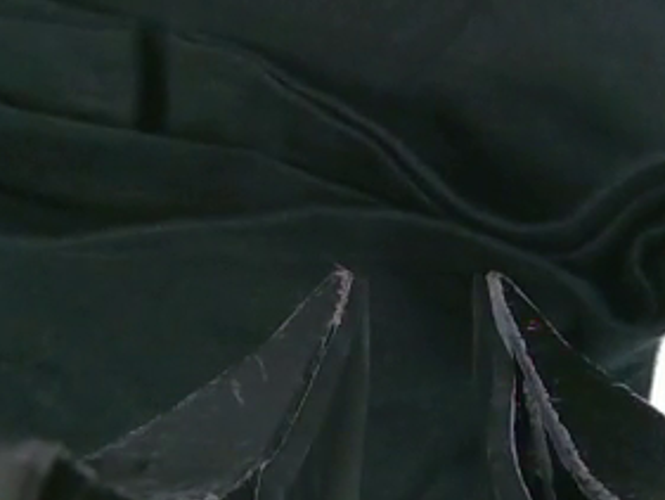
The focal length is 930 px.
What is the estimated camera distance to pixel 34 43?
0.651 ft

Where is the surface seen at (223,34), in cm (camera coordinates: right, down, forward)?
(-2.2, -4.5, 19.4)

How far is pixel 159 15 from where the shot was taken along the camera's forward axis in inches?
7.79

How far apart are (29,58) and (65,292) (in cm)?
5.2

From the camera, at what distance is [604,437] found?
0.272ft

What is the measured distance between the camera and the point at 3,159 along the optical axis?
20.7 centimetres

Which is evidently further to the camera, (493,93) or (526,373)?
(493,93)

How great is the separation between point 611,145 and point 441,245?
38mm

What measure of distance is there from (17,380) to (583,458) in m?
0.18

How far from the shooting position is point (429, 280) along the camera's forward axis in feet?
0.62

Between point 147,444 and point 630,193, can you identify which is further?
point 630,193

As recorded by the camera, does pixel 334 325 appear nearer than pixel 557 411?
No

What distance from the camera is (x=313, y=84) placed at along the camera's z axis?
19.1 centimetres

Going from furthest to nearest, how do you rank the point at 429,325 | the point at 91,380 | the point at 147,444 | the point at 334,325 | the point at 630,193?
the point at 91,380 → the point at 429,325 → the point at 630,193 → the point at 334,325 → the point at 147,444

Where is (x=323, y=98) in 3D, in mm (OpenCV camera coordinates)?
(-2, -31, 187)

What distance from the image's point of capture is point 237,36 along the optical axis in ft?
0.64

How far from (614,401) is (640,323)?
0.289 ft

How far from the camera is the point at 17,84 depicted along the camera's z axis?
0.660 ft

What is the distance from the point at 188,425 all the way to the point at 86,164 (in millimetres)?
123

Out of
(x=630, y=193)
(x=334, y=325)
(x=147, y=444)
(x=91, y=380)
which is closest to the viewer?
(x=147, y=444)

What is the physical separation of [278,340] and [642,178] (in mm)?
86

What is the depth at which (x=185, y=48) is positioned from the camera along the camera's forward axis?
7.58 inches

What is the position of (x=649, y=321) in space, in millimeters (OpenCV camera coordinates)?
(61, 14, 175)
